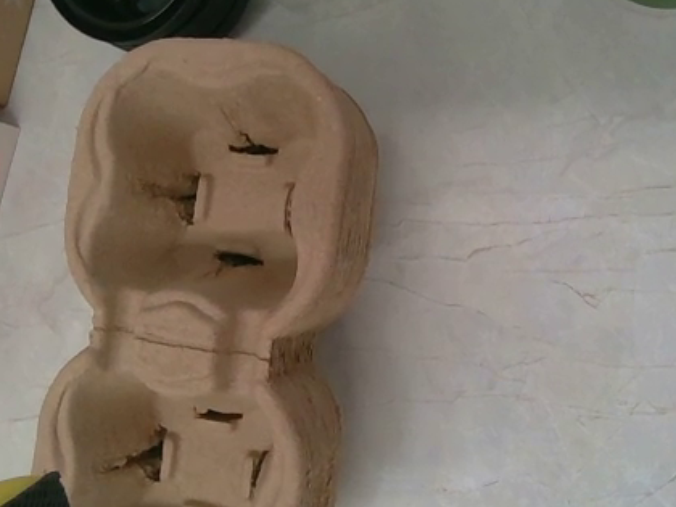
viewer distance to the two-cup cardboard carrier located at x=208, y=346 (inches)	8.5
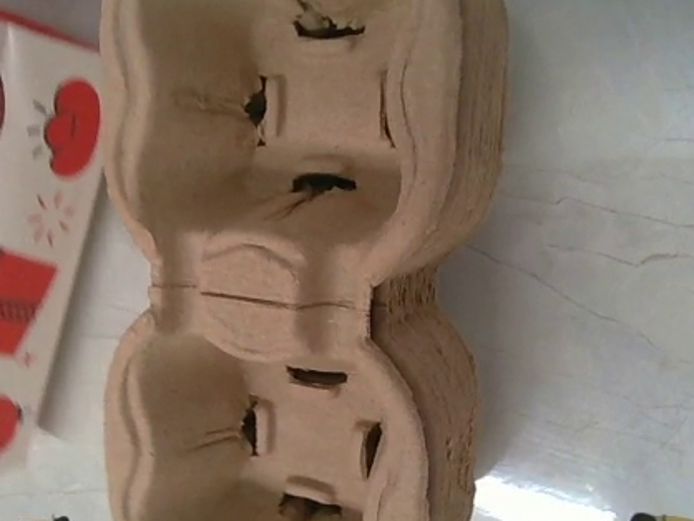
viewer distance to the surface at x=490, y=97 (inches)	6.5
